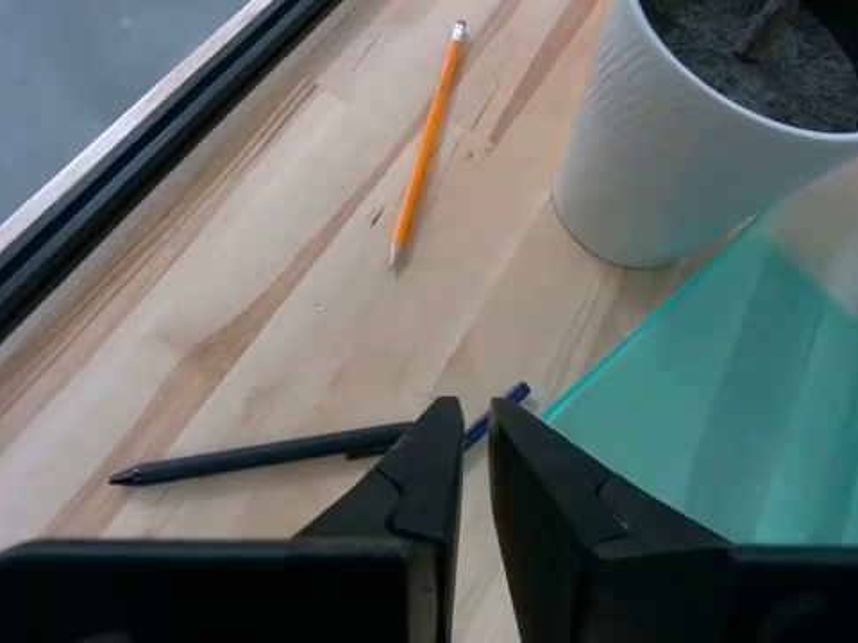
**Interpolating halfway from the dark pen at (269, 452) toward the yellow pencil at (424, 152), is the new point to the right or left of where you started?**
right

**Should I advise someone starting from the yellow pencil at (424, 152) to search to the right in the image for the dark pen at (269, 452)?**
no

